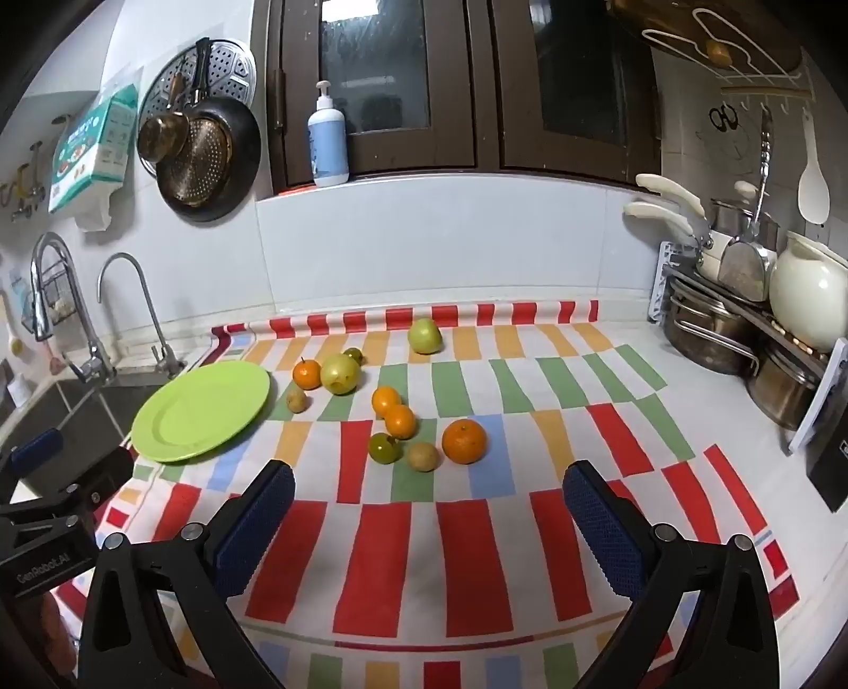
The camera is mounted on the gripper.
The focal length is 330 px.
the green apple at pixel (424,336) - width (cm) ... 4.5
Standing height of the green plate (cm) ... 1.7
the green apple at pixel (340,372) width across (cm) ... 4.7
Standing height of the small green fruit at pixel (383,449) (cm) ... 2.3
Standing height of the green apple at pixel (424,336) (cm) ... 4.4
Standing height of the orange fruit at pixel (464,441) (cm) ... 3.2
